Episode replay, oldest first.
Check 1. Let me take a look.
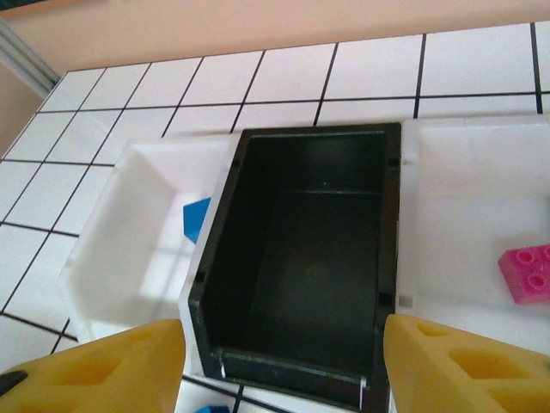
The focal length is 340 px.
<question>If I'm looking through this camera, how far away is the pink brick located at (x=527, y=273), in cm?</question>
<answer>21.5</answer>
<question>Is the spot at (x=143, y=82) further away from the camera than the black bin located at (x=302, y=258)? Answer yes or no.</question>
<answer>yes</answer>
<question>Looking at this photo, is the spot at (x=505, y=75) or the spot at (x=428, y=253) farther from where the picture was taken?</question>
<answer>spot at (x=505, y=75)</answer>
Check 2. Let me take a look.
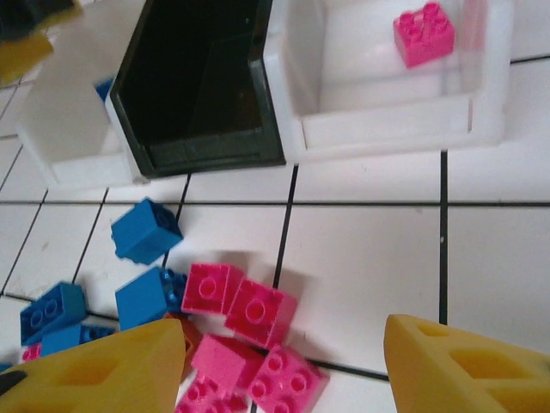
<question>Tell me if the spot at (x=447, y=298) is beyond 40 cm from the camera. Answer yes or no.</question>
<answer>no</answer>
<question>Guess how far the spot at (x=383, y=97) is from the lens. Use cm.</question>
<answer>24.3</answer>
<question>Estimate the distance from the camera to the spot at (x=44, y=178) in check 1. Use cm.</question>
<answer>47.1</answer>
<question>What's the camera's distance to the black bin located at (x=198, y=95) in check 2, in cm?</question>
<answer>31.9</answer>
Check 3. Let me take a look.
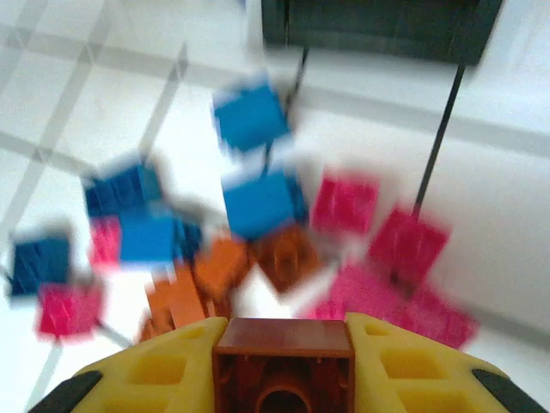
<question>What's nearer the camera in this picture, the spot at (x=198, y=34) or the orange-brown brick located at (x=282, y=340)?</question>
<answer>orange-brown brick located at (x=282, y=340)</answer>
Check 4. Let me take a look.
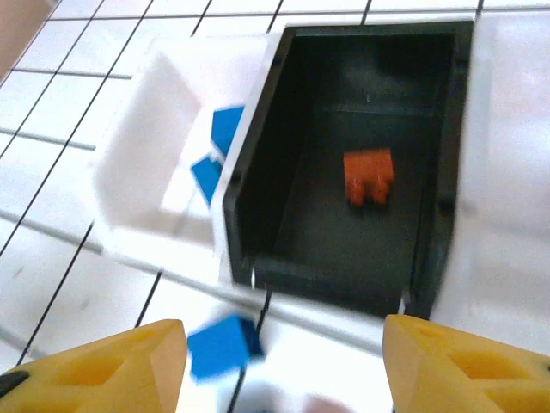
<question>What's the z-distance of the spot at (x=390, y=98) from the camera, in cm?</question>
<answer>26.4</answer>
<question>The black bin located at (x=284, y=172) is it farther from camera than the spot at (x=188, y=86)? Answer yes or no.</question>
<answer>no</answer>
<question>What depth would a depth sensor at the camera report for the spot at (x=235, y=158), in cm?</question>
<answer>21.0</answer>
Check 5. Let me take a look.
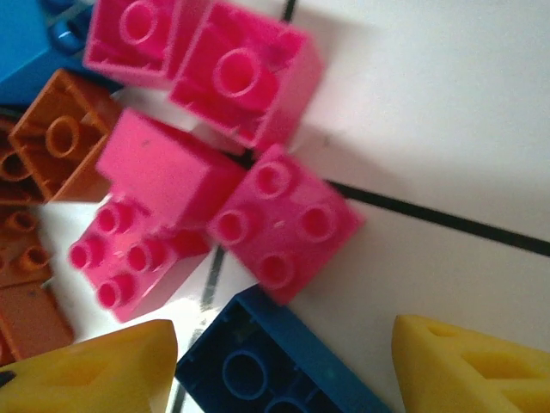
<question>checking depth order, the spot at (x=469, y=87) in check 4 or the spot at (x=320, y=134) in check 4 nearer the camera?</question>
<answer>spot at (x=469, y=87) in check 4</answer>
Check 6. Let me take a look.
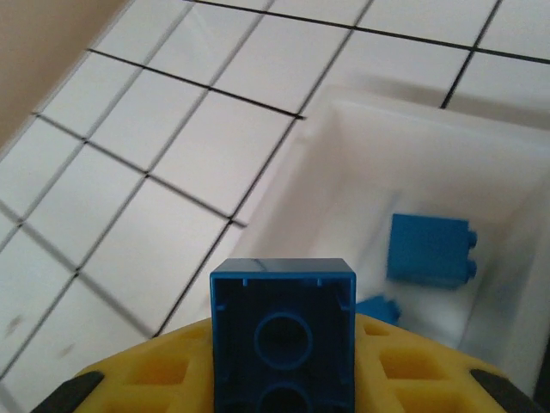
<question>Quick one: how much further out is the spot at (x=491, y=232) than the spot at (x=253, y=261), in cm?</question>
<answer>11.2</answer>
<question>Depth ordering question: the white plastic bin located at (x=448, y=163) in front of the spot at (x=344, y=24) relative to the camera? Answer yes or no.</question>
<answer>yes</answer>
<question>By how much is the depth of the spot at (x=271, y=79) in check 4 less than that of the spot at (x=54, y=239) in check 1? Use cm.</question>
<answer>18.0</answer>
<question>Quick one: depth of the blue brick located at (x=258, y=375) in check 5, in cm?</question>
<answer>9.8</answer>
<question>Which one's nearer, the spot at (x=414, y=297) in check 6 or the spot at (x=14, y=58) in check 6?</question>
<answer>spot at (x=414, y=297) in check 6</answer>
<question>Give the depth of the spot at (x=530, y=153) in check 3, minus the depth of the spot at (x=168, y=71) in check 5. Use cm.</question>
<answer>9.1</answer>
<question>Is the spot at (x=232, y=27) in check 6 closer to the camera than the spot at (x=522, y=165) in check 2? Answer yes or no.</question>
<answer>no</answer>
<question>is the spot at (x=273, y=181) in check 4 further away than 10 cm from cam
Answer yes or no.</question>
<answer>yes</answer>
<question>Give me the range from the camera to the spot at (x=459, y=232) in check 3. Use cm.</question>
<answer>18.9</answer>
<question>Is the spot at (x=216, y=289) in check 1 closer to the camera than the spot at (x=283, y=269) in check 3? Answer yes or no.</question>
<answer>no</answer>
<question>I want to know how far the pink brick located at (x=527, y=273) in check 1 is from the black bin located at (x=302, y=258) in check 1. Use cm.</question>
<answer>15.5</answer>
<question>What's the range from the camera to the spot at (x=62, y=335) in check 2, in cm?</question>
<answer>24.1</answer>
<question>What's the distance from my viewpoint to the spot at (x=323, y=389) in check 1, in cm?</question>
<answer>20.4</answer>
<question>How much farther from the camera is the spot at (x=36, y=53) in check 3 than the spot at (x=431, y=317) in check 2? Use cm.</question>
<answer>14.6</answer>
